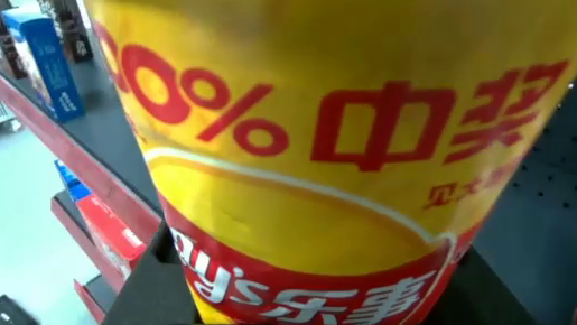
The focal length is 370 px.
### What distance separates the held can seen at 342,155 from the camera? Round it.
4 cm.

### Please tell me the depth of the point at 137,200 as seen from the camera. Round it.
37 cm.

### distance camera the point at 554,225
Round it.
33 cm.

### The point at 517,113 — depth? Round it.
4 cm.

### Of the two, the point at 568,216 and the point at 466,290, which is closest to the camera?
The point at 466,290.

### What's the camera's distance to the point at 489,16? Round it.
3 cm.

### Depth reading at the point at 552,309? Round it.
27 cm.

